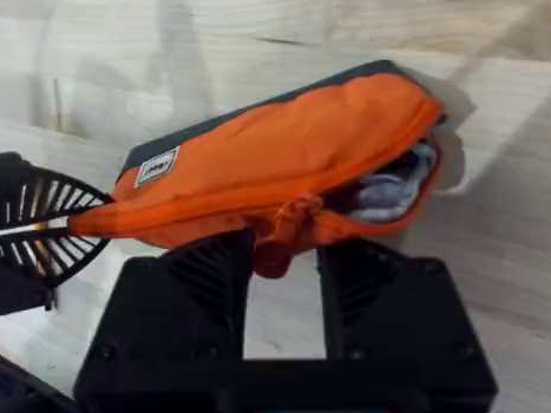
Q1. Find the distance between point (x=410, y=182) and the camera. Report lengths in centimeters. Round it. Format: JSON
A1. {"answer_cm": 21}

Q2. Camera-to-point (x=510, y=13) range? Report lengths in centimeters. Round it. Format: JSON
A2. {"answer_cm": 21}

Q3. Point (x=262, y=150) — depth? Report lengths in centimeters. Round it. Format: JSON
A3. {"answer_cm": 22}

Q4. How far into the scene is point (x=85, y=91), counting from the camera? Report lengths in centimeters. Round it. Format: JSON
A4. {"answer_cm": 36}

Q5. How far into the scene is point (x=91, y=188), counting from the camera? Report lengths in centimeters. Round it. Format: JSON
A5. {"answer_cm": 27}

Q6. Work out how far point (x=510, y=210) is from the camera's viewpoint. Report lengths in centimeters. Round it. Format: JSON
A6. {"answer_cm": 23}

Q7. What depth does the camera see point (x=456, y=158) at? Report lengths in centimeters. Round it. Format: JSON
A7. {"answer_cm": 23}

